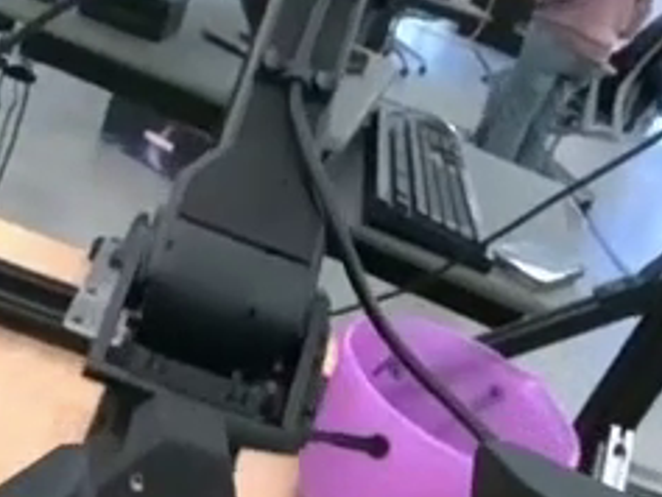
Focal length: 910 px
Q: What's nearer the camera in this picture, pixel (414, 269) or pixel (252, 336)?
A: pixel (252, 336)
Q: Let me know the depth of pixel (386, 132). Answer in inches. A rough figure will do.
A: 52
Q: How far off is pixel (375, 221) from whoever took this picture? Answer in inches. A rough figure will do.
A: 42
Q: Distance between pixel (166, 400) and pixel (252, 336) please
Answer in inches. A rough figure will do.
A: 2
